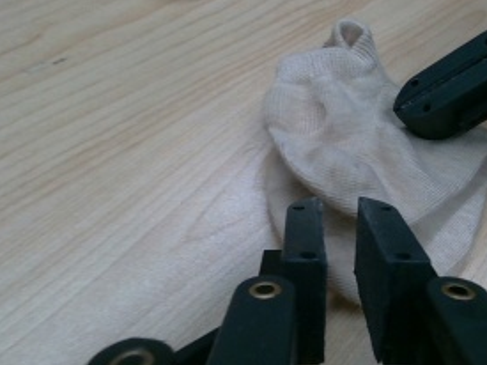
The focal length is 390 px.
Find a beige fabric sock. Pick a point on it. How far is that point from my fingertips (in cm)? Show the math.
Where the fingertips would meet: pixel (334, 234), depth ≈ 11.4 cm
Beige fabric sock: pixel (349, 156), depth ≈ 11.7 cm
Ahead = object depth - fingertip depth = 11.7 - 11.4 = 0.3 cm
Right of the fingertips ≈ 0.5 cm
Down from the fingertips ≈ -2.3 cm
Distance = √(ahead² + right² + down²) = √(0.3² + 0.5² + (-2.3)²) = 2.4 cm
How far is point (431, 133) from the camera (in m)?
0.143
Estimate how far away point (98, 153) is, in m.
0.147
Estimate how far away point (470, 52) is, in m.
0.135
